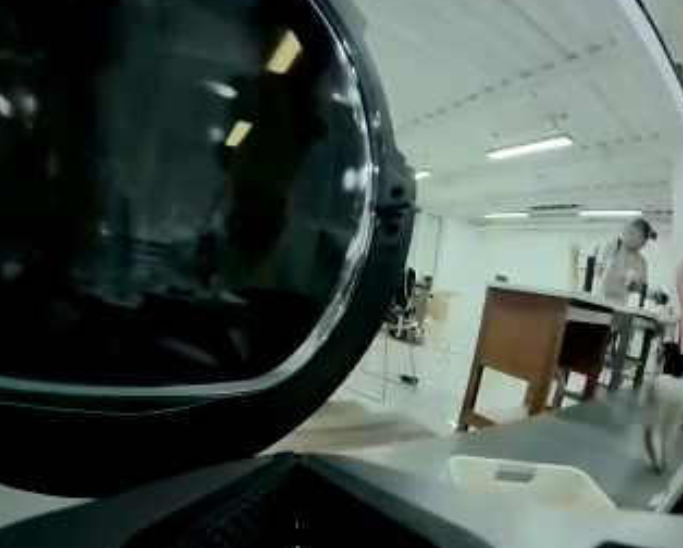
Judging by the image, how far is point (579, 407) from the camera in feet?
4.10

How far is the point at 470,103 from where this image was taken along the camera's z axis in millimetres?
3672

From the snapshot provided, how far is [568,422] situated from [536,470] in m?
0.82

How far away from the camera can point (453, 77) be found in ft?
10.69

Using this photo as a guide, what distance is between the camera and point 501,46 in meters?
2.63

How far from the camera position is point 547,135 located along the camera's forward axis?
3.99 metres

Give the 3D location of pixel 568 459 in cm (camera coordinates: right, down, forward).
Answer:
(64.6, 49.7, 76.1)

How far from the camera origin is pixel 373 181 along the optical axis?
0.767 ft

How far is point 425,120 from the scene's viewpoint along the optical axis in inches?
170.48

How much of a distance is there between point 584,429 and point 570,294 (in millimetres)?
485

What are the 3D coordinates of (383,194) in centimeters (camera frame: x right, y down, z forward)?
(3.1, -5.7, 23.6)

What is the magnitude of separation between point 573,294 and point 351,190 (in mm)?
1255

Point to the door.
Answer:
(101, 166)

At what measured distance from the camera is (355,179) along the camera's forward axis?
23.3 cm
